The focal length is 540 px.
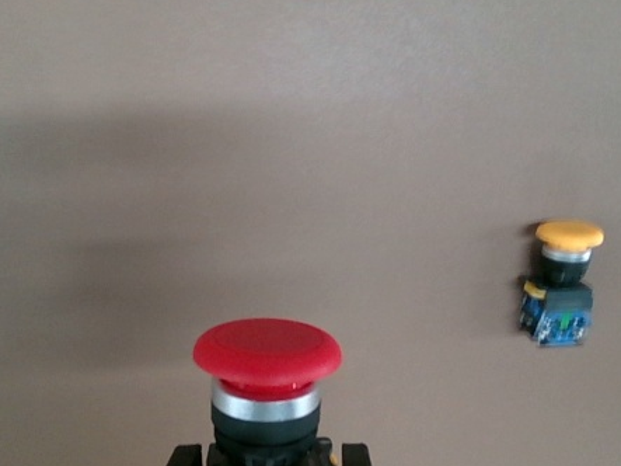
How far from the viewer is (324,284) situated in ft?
1.133

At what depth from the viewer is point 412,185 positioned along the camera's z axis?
0.336 metres

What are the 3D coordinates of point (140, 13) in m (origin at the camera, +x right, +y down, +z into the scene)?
(-0.090, -0.116, 0.296)

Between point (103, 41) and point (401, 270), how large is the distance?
0.218 metres

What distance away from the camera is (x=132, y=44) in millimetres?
299

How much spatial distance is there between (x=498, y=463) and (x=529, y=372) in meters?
0.077

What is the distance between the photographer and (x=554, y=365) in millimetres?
379

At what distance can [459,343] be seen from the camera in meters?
0.367

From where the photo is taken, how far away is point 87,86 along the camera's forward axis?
302 mm

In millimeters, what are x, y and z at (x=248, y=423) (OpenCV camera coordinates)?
(-15, 48, 132)

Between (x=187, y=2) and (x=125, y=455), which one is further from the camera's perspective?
(x=125, y=455)

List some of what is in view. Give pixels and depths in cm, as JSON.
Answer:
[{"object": "orange-yellow-capped button", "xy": [562, 280], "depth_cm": 33.4}]

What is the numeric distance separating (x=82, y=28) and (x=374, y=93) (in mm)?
163

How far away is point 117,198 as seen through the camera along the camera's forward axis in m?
0.319

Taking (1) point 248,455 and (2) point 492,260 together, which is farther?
(2) point 492,260

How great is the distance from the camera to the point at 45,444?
352mm

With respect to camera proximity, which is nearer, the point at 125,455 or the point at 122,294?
the point at 122,294

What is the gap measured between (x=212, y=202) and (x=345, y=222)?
8.2cm
